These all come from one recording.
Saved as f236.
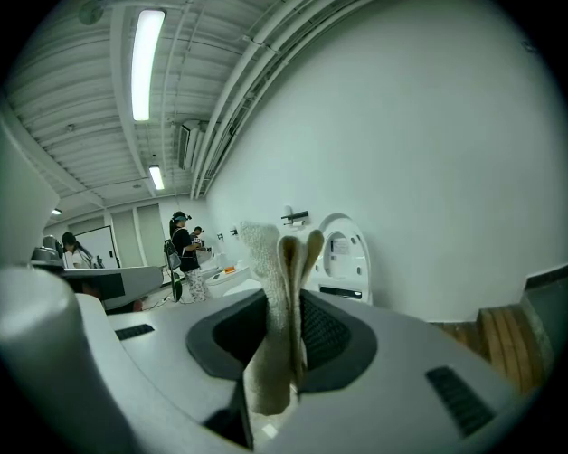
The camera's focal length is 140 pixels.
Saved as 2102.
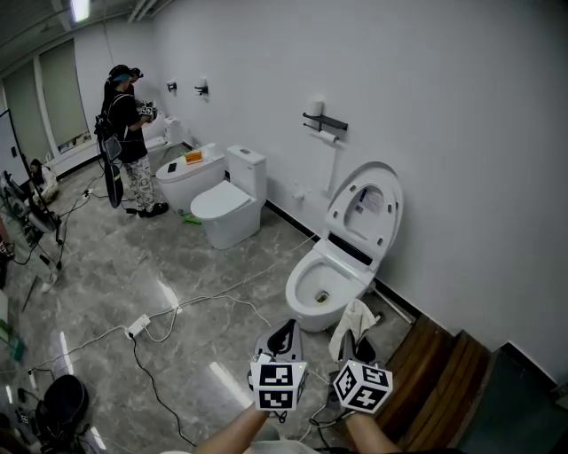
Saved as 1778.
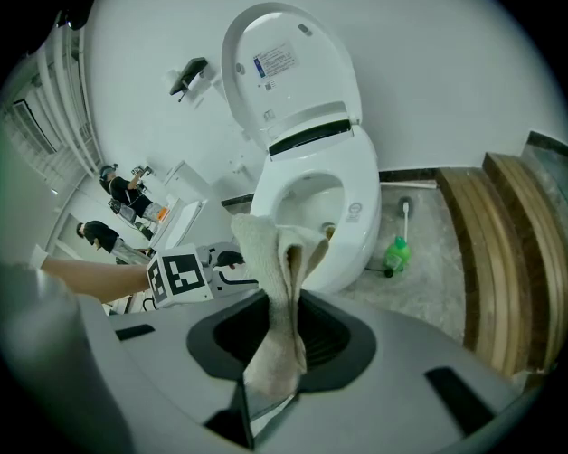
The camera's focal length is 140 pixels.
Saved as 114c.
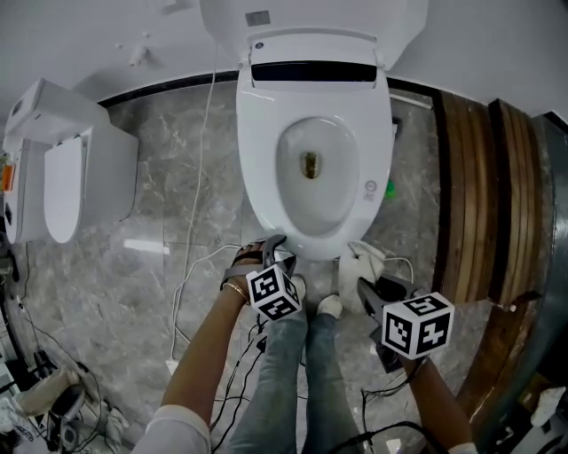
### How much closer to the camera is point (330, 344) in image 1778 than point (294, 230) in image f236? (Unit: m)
1.35 m

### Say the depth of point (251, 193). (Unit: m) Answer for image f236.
1.94 m

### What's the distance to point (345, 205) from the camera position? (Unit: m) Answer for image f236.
0.97 m

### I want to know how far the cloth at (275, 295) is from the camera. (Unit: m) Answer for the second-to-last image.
0.09 m

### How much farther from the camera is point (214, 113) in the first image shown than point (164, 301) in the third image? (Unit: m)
1.14 m

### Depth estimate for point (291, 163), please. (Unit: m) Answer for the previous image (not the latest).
0.44 m

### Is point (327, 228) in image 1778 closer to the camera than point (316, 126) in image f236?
Yes

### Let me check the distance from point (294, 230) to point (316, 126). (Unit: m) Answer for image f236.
0.99 m

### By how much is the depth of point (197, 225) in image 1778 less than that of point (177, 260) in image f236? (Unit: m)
0.71 m

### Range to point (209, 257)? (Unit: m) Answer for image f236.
3.43 m

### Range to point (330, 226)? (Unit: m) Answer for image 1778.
0.59 m

